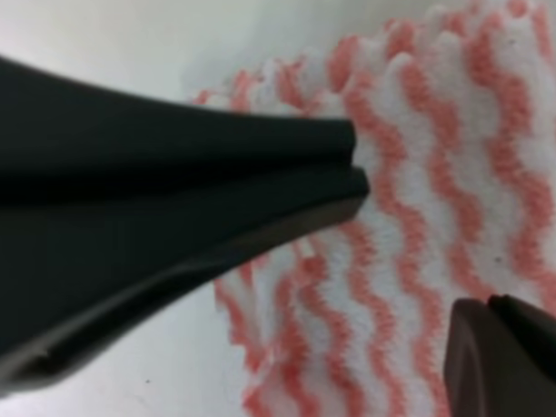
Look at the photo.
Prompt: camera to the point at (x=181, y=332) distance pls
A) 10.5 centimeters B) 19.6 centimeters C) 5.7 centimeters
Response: B) 19.6 centimeters

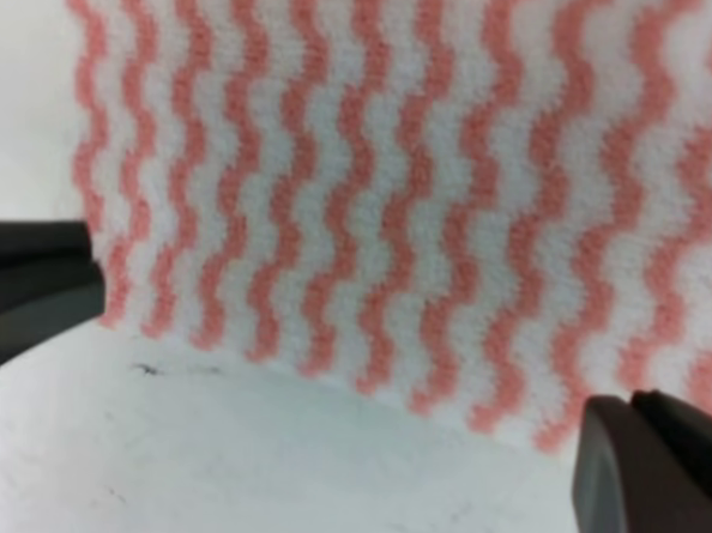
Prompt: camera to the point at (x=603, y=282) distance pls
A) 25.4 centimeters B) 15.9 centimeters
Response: B) 15.9 centimeters

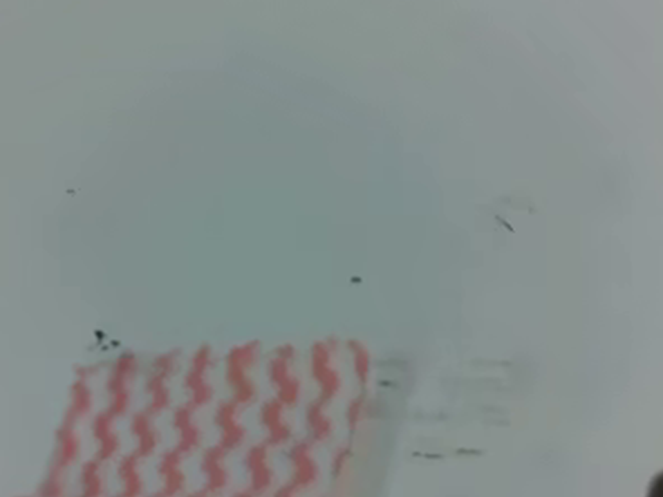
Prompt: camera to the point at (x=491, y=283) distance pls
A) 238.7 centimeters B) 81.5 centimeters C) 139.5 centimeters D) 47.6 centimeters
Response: D) 47.6 centimeters

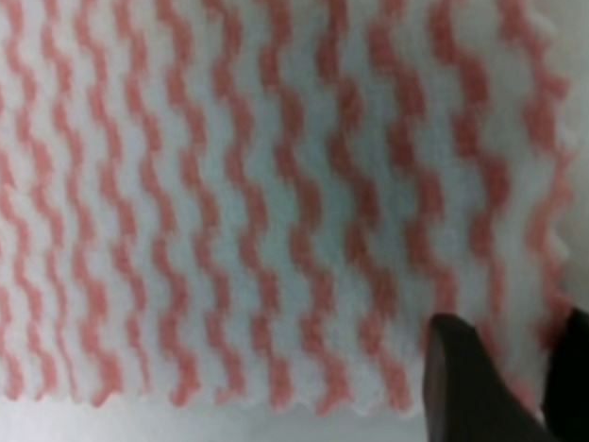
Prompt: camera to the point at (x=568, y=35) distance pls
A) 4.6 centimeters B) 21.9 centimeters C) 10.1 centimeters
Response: C) 10.1 centimeters

